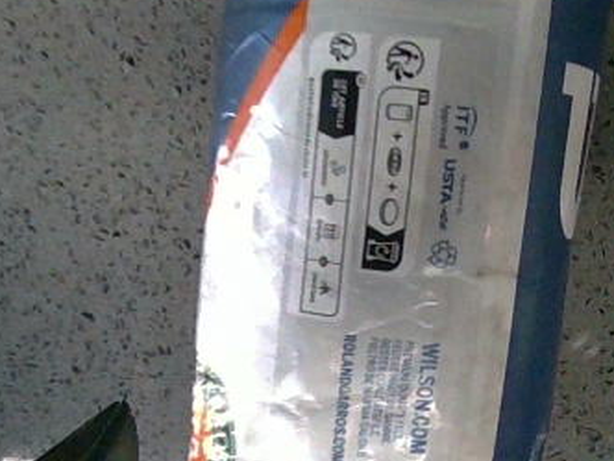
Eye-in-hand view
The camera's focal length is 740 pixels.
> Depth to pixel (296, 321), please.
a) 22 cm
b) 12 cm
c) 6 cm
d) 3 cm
b
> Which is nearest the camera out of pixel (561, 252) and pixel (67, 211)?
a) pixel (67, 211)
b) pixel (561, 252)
b
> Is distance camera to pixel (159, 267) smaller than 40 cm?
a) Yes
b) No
a
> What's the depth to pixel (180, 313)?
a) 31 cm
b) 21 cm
b
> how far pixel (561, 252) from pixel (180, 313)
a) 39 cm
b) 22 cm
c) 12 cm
c
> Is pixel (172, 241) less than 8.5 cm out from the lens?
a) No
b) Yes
a
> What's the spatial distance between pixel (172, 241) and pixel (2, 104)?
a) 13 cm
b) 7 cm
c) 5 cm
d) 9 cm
b
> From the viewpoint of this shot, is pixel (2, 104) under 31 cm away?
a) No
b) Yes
b
